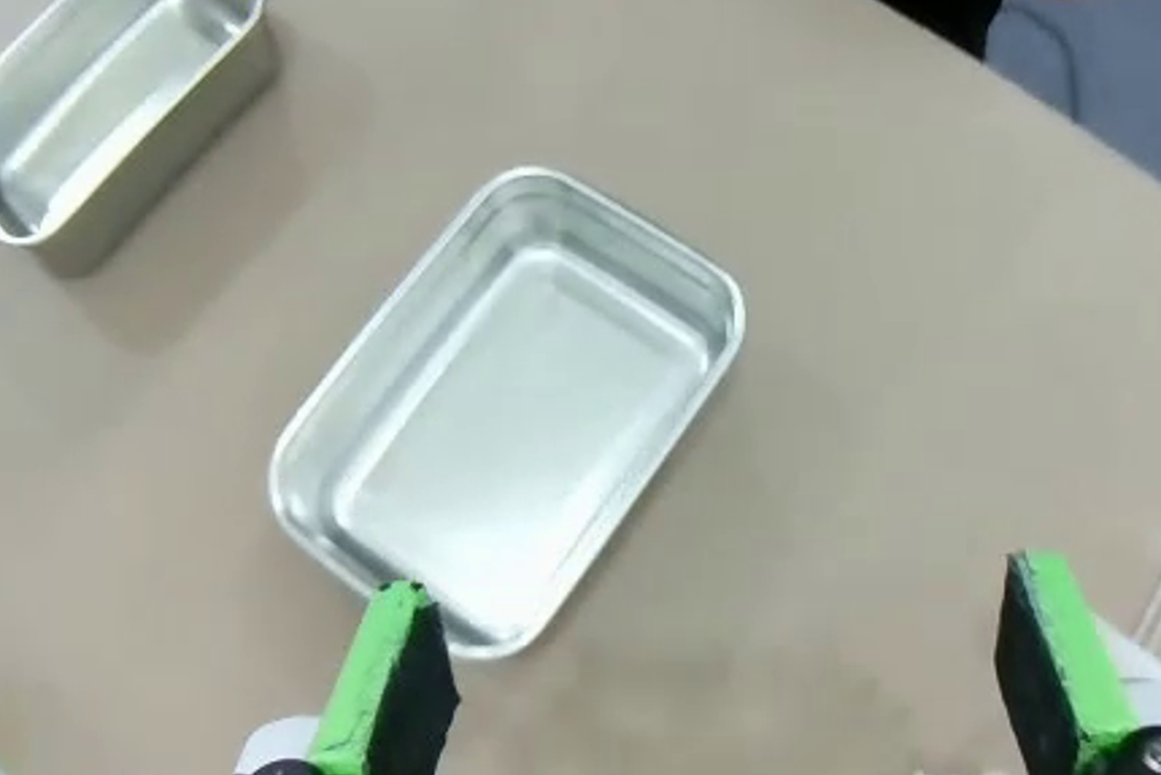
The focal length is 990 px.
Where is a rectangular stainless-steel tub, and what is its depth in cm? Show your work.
Location: (495, 422)
Opposite edges: (374, 587), (635, 216)
Size in the image = sqrt((635 - 374)^2 + (587 - 216)^2) = 454 px
Actual size ≈ 19.2 cm
Distance = focal length * actual size / size in the image = 990 * 19.2 / 454 = 41.9 cm
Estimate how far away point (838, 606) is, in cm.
40.6
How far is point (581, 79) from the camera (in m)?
0.485
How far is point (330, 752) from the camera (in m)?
0.097
